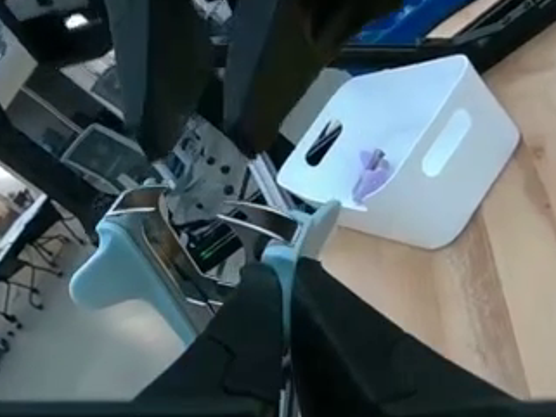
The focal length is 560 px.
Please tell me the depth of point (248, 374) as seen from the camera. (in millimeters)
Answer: I'd estimate 63 millimeters.
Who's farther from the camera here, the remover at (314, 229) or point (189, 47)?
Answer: Probably point (189, 47).
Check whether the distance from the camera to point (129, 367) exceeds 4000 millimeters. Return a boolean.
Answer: False
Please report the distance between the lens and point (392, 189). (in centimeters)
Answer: I'd say 41.4 centimeters.
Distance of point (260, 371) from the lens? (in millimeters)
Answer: Approximately 65 millimeters.
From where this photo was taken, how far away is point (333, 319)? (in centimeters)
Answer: Around 8.0 centimeters.
